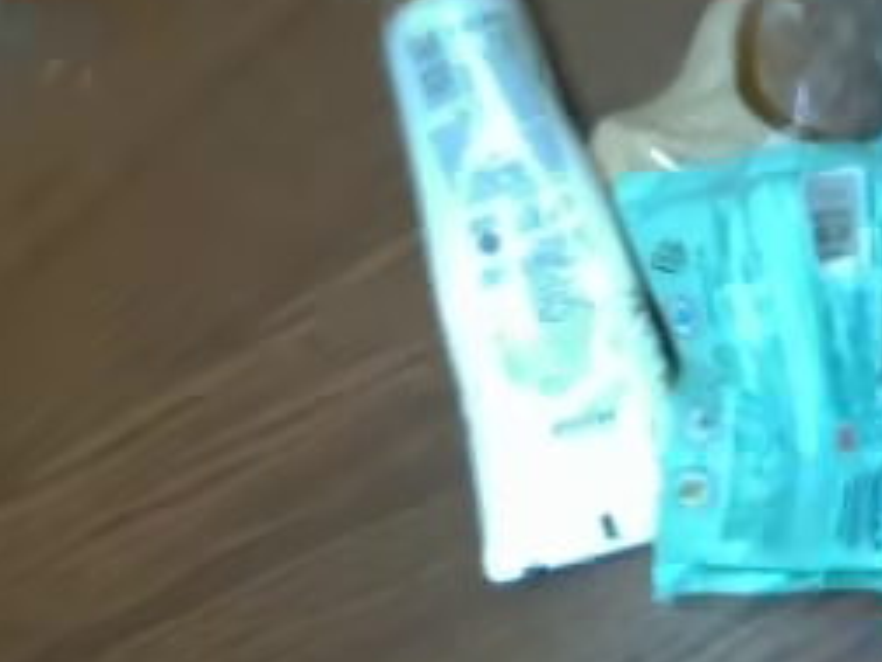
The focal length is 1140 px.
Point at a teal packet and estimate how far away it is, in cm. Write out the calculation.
Pixel: (771, 232)
Edges: (768, 149), (805, 589)
Apparent span = √((805 - 768)² + (589 - 149)²) = 442 px
True span ≈ 12.1 cm
Distance from the camera = focal length · true span / apparent span = 1140 · 12.1 / 442 = 31.2 cm
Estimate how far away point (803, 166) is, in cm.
31.1
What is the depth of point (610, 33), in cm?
38.9
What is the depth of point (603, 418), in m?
0.34
